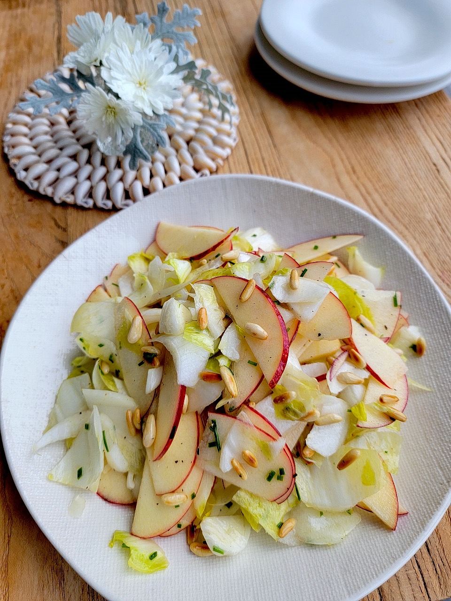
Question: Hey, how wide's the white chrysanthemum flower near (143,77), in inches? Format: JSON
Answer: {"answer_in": 2.1}

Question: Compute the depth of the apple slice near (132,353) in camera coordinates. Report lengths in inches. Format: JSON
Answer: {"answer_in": 13.9}

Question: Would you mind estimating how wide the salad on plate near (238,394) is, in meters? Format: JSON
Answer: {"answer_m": 0.219}

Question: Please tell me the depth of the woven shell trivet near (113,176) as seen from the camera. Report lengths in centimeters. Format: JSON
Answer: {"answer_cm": 45.3}

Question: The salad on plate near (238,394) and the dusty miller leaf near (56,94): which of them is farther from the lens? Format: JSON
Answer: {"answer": "dusty miller leaf"}

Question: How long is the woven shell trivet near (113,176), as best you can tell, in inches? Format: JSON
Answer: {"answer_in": 6.7}

